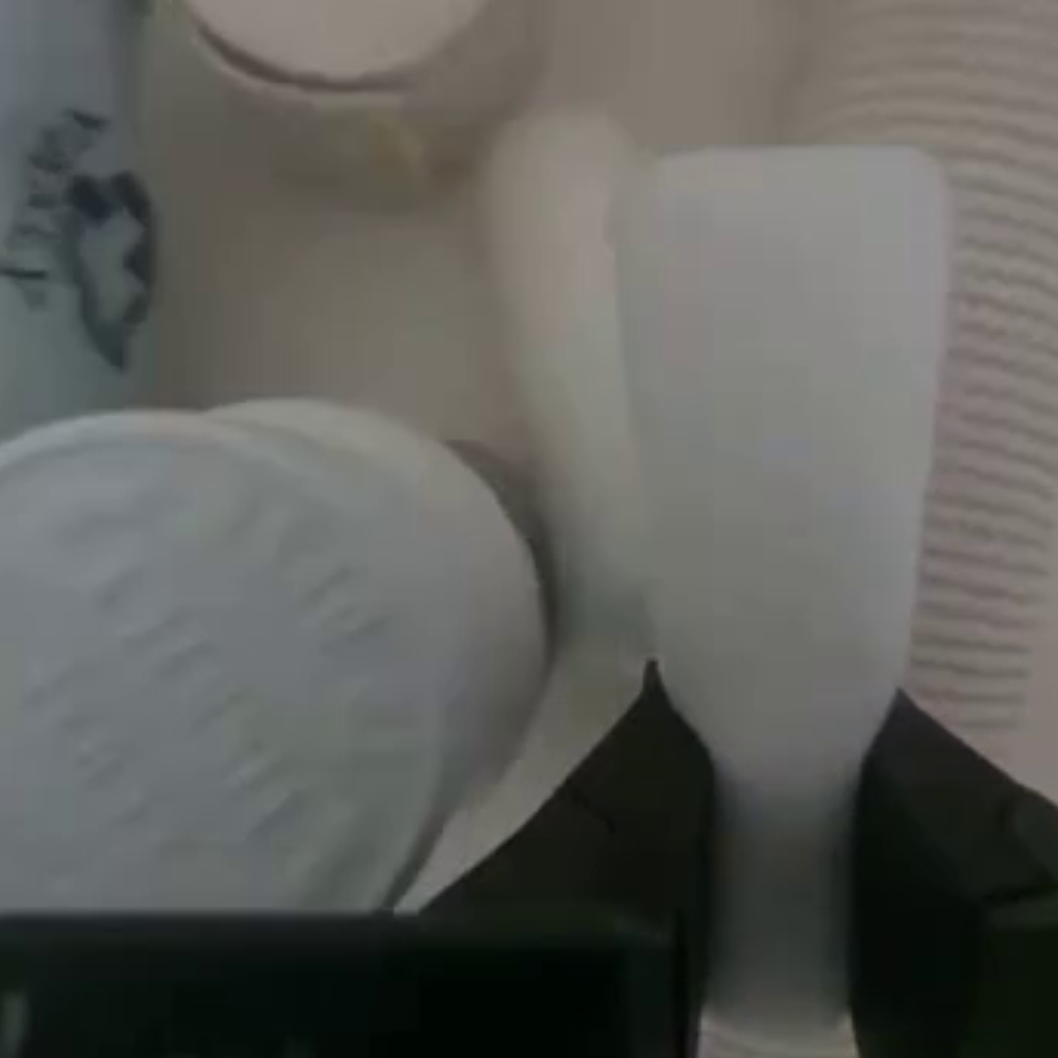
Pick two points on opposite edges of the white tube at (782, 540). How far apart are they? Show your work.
Real span ≈ 7.2 cm
Edge pixels: (782, 152), (782, 1028)
Span in pixels = 1028 - 152 = 876 px
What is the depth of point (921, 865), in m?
0.07
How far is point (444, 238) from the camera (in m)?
0.14
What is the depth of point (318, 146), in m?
0.12
